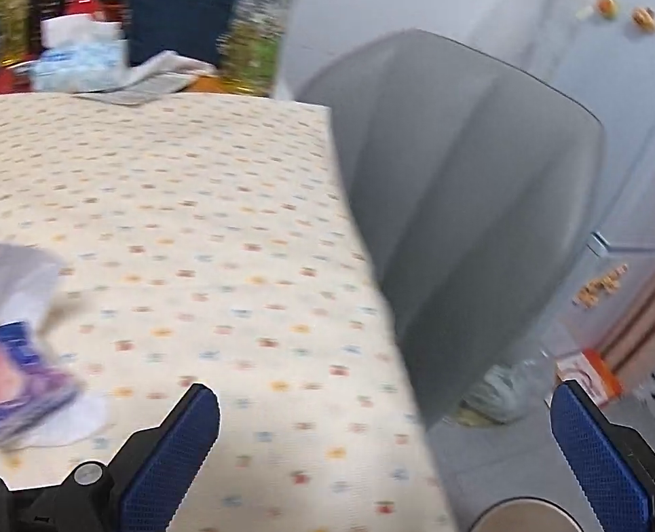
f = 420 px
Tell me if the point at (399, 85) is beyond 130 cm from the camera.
No.
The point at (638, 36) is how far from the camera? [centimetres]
Approximately 66 cm.
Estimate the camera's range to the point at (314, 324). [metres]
Approximately 0.27 m.
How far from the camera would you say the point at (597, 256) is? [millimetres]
Approximately 864 mm.
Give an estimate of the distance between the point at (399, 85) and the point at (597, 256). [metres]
Approximately 0.66 m.
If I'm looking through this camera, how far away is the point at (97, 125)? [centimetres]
Approximately 41 cm.
